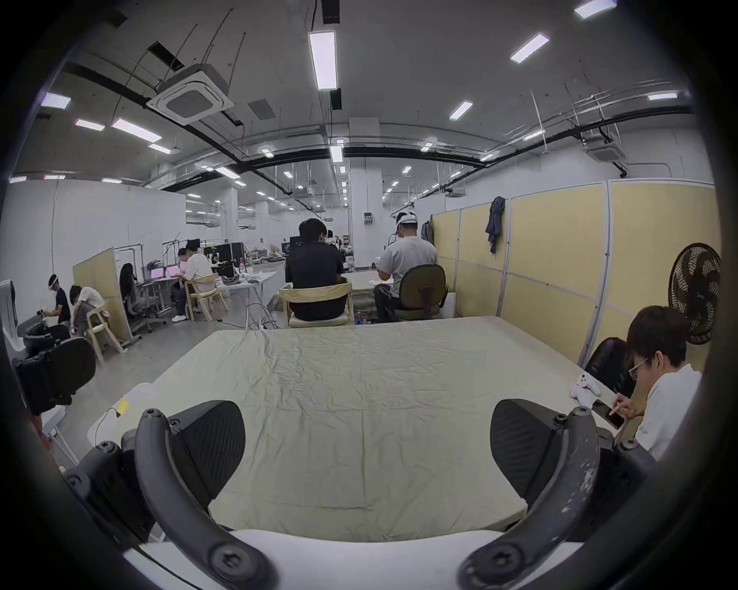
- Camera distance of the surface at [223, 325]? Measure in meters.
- 2.676 m
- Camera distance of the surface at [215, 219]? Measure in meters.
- 6.331 m
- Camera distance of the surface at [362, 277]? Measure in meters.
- 2.946 m
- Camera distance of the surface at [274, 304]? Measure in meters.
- 2.226 m
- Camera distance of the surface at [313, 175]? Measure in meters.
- 6.821 m
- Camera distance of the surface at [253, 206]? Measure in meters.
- 6.880 m
